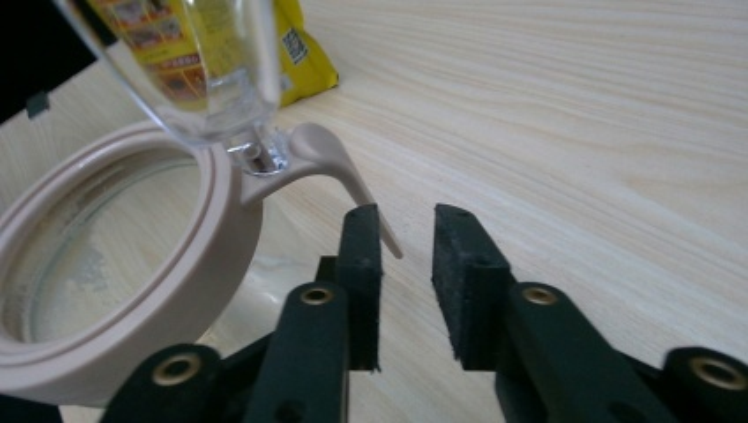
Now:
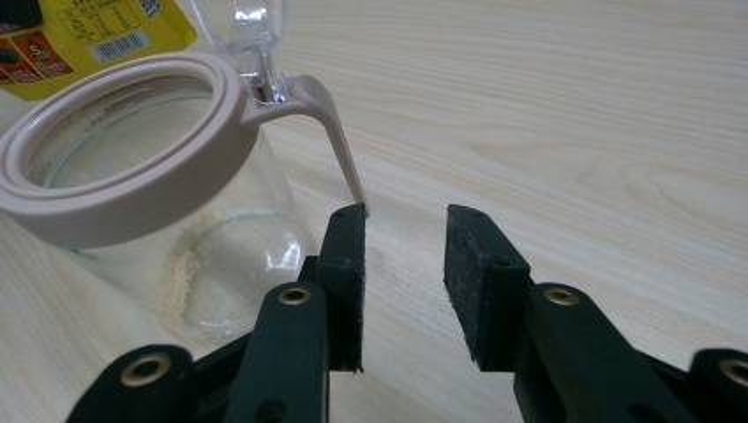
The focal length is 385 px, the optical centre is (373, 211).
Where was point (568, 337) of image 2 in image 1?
on the gripper
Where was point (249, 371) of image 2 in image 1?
on the gripper
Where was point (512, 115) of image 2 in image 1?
[687, 134]
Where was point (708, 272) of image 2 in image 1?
out of view
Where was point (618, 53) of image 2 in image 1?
out of view
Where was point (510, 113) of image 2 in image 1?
[684, 132]
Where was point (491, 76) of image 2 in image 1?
[653, 73]
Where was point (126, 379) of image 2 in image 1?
on the gripper
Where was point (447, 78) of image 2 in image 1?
[588, 74]
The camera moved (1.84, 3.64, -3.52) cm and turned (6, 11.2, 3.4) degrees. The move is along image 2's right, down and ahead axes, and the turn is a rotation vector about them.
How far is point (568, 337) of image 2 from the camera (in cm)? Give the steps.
Same point in image 1: it moves with the camera, so can't triangulate
Estimated depth ≈ 6.0 cm
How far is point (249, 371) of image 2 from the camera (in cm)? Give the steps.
Same point in image 1: it moves with the camera, so can't triangulate
Estimated depth ≈ 5.4 cm
